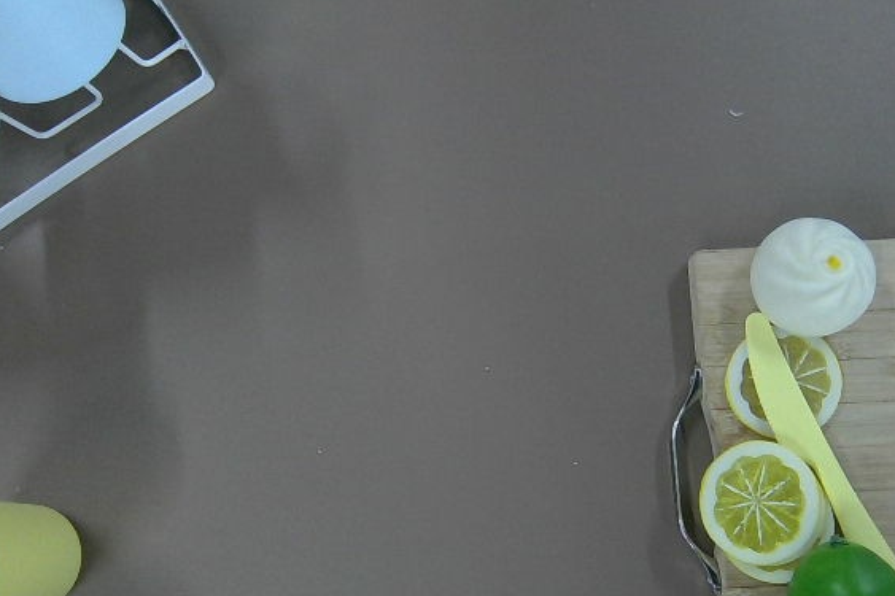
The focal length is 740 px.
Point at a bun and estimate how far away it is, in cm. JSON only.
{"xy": [813, 274], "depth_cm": 35.1}
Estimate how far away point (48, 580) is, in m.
0.37
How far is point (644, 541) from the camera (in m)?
0.39
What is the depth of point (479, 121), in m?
0.42
